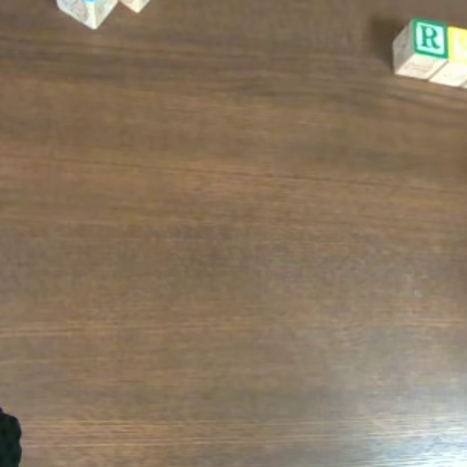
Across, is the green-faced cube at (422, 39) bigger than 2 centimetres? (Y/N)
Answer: Y.
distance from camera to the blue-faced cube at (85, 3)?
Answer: 31.9 centimetres.
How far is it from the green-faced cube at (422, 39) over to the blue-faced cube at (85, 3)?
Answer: 24.0 centimetres.
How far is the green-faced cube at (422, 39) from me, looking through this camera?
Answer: 37.6 centimetres.
